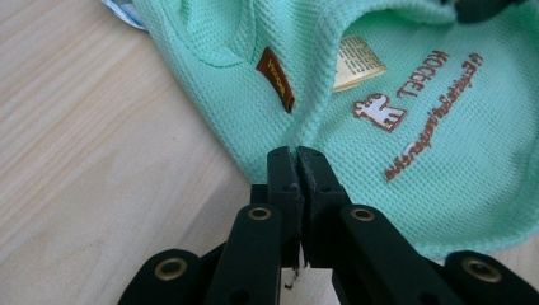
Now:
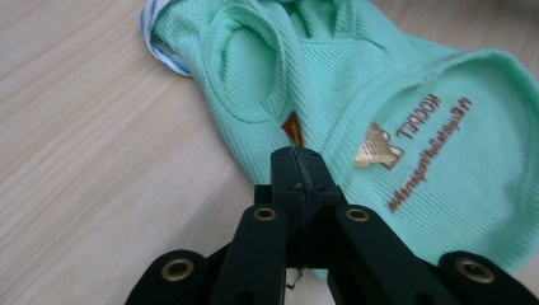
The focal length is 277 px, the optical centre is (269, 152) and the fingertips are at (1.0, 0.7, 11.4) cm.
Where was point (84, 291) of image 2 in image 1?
[57, 257]
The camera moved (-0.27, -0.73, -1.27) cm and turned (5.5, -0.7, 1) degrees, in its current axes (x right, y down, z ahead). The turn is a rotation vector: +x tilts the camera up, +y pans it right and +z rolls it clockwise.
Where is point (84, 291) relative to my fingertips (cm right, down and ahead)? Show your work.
Same point in image 1: (57, 257)
Lens distortion: small
Without the rotation = (57, 257) rotated by (-5.5, 0.7, -1) degrees = (56, 291)
Shift in x = 56 - 84 = -28 px
Pixels from centre = 56 - 269 = -213 px
Depth = (focal length * move right - pixels from centre * move ahead) / shift = (277 * (-0.27) - (-213) * (-1.27)) / (-28) = (-74.79 - 270.51) / (-28) = -345.3 / (-28) = 12.3 cm
Right of the camera = (x - centre x) * depth / focal length = (84 - 269) * 12.3 / 277 = -8.2 cm
Down from the camera = (y - centre y) * depth / focal length = (291 - 152) * 12.3 / 277 = 6.2 cm
From the fingertips = (right, down, depth) - fingertips = (-8.2, 6.2, 12.3) - (1.0, 0.7, 11.4) = (-9.2, 5.5, 0.9) cm
Would closing now pinch that exact spot? no
